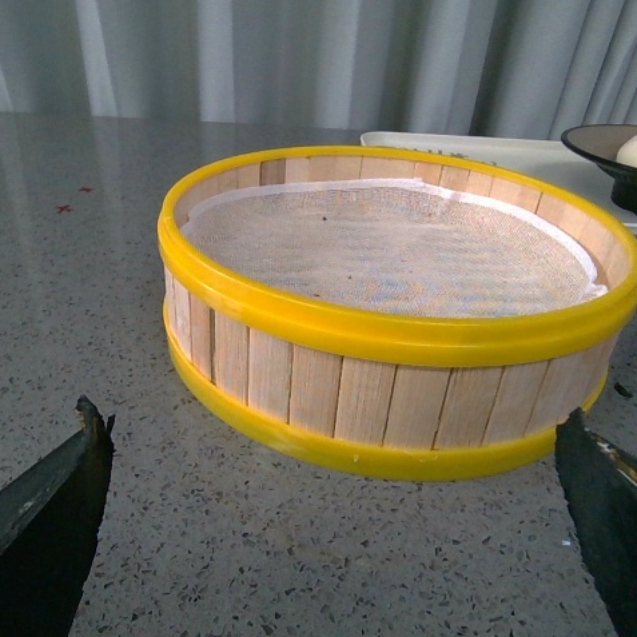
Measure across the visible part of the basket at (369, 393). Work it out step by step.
Physical size ≈ 17.5 cm
Opposite edges: (166, 283), (615, 343)
Apparent size = √((615 - 166)² + (343 - 283)²) = 453 px
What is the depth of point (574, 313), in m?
0.177
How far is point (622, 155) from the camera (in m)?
0.454
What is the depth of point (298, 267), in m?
0.282
